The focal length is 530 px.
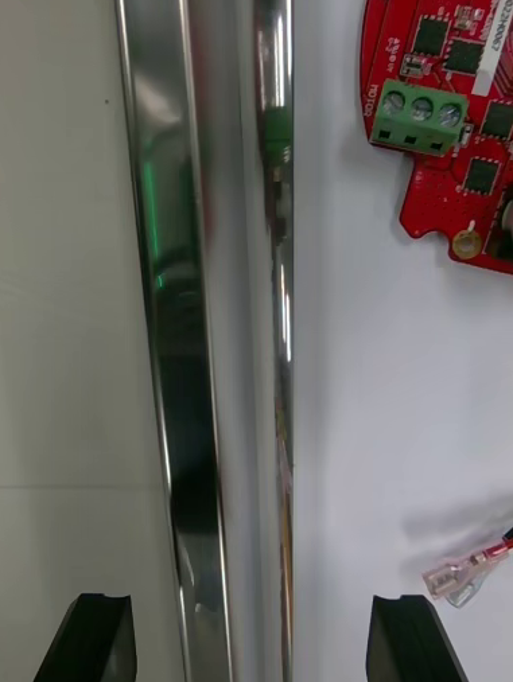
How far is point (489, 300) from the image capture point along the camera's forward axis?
119 mm

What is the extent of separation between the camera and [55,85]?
0.363 feet

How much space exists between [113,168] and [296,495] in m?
0.089

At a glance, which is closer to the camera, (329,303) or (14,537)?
(329,303)

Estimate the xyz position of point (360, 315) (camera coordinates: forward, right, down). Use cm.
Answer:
(12.1, 2.4, -0.6)

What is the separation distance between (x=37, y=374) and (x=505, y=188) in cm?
11.3

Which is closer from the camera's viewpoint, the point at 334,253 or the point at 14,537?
the point at 334,253

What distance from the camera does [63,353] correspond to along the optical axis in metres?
0.128

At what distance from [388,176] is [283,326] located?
3.9cm

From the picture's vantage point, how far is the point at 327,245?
0.383ft

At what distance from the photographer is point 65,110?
0.368 ft

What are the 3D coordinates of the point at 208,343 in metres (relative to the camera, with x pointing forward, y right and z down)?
(0.094, -0.008, 0.000)

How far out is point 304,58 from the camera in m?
0.107

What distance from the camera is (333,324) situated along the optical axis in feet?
0.400

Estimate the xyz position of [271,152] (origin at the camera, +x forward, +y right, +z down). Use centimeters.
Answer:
(10.8, 0.3, -3.8)

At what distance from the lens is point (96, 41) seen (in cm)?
10.8

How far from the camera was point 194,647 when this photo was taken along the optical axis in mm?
112

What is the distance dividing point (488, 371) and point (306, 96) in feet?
0.242

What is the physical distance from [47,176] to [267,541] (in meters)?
0.100

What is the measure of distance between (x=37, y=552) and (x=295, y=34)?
0.144 meters
